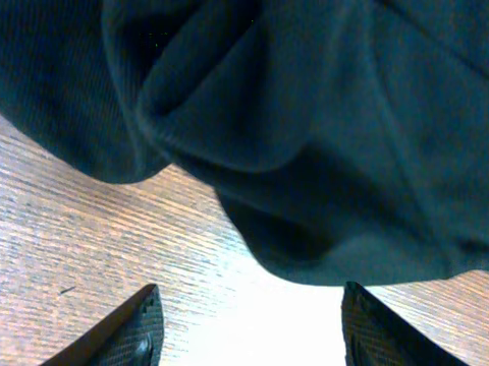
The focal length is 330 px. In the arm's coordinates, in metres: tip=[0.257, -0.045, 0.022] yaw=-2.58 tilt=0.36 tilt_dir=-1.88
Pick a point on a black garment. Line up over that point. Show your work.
Black garment: at (370, 117)
Where the gripper would land: (227, 250)
Error right in the picture ≈ 0.054 m
Error up in the picture ≈ 0.051 m
Picture right, in the arm's axes = (cos(yaw), sin(yaw)) = (cos(-2.58), sin(-2.58)) = (-0.846, -0.533)
Picture up, in the arm's axes = (-sin(yaw), cos(yaw)) = (0.533, -0.846)
Move = error right · picture right + error up · picture up = 0.054 · (-0.846, -0.533) + 0.051 · (0.533, -0.846) = (-0.019, -0.072) m
Target = tip + move = (0.257, -0.045) + (-0.019, -0.072) = (0.238, -0.117) m
Length of the move = √((-0.019)² + (-0.072)²) = 0.074 m
Lined up before the move (within 0.02 m)? 0.074 ≥ 0.02, so no
